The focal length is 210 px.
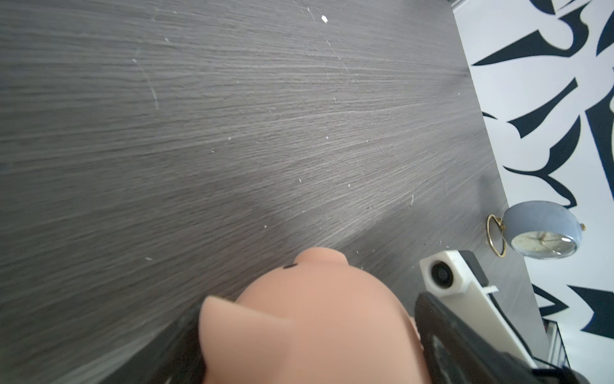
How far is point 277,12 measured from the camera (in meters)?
0.190

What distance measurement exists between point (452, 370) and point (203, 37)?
0.707 feet

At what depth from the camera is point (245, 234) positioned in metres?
0.144

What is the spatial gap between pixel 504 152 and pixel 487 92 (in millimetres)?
138

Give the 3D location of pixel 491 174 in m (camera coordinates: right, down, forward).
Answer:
(0.357, -0.020, 0.431)

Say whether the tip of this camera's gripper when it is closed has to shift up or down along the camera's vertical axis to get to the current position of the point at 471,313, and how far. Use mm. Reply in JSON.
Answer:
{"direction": "down", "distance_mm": 39}

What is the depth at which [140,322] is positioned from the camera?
0.108 meters

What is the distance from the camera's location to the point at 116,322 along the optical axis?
10.3 cm

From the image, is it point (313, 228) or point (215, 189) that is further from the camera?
point (313, 228)

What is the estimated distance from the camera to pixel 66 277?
0.097 m

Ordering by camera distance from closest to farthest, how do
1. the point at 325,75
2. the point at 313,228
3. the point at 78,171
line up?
the point at 78,171
the point at 313,228
the point at 325,75

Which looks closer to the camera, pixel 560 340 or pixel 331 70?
pixel 331 70

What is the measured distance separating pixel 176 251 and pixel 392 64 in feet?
1.009

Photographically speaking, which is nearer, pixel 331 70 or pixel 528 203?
pixel 331 70

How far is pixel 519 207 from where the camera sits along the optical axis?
0.348 meters

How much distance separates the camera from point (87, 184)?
10.5 cm

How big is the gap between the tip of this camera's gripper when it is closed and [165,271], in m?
0.083

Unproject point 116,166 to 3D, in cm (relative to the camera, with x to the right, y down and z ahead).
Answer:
(-10.3, -0.9, 11.2)

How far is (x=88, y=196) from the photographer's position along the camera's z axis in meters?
0.105

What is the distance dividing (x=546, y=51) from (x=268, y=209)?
0.608 m

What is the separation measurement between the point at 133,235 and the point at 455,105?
0.472 m

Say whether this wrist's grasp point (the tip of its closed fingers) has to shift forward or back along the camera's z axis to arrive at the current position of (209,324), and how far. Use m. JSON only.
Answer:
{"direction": "back", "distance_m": 0.028}

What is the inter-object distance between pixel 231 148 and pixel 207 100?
0.109 feet

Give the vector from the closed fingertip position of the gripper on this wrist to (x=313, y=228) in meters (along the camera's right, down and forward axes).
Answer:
(0.001, -0.017, 0.079)

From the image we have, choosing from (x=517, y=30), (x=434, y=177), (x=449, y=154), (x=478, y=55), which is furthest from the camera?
(x=478, y=55)

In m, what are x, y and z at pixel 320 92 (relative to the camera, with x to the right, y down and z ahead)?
(0.008, -0.082, 0.204)

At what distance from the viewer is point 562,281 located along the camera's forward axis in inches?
18.66
